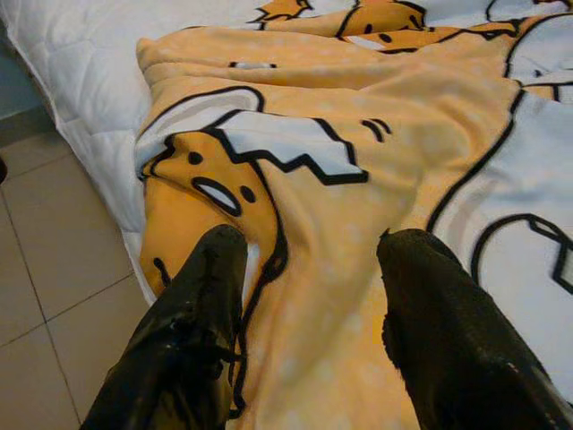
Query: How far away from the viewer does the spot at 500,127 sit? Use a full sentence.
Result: The estimated depth of the spot at 500,127 from the camera is 26.0 cm.
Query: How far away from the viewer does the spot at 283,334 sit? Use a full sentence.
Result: The estimated depth of the spot at 283,334 from the camera is 19.0 cm.
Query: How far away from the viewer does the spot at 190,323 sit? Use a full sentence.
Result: The estimated depth of the spot at 190,323 from the camera is 6.4 cm.
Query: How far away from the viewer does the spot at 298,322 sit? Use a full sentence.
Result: The estimated depth of the spot at 298,322 from the camera is 19.0 cm.
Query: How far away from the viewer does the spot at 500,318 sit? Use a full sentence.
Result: The estimated depth of the spot at 500,318 from the camera is 6.4 cm.
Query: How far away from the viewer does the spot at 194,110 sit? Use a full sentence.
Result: The estimated depth of the spot at 194,110 from the camera is 26.5 cm.
